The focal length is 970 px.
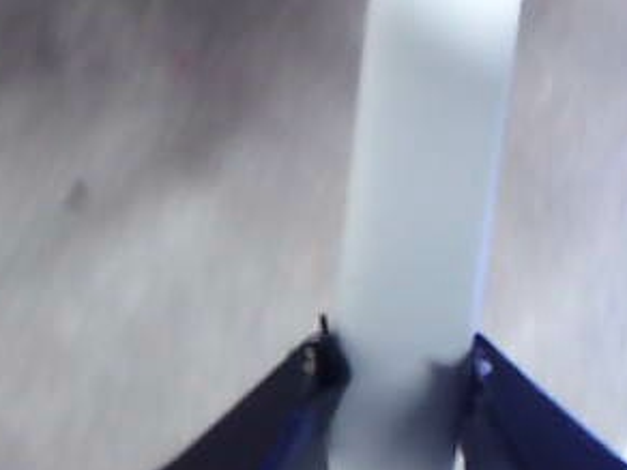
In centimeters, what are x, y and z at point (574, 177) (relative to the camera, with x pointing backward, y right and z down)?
(-22.5, 6.1, -1.4)

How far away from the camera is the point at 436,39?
108 mm

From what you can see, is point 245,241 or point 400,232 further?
point 245,241

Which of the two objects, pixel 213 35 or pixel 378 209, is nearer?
pixel 378 209

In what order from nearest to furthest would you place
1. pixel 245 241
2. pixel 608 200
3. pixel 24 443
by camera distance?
pixel 608 200
pixel 245 241
pixel 24 443

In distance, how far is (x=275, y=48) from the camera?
233 millimetres

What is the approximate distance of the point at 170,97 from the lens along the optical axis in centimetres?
24.1

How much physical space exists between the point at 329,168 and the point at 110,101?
5.7 centimetres

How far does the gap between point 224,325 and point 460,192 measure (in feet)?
0.48

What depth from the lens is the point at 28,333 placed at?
0.26m

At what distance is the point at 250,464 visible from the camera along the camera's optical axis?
96 mm

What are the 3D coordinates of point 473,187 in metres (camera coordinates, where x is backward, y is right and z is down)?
(-0.111, 0.018, -0.005)

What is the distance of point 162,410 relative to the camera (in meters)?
0.26

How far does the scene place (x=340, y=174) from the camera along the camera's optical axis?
0.24 m

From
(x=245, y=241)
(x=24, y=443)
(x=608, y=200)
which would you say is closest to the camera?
(x=608, y=200)

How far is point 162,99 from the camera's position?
241 mm

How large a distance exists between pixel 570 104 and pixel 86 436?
0.15 metres

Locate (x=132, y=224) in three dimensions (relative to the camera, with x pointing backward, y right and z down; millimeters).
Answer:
(-250, -45, -3)

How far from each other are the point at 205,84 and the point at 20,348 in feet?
0.28

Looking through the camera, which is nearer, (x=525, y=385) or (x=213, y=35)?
(x=525, y=385)

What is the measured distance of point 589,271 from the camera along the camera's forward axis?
9.04 inches

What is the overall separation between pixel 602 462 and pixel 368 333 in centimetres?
3.3
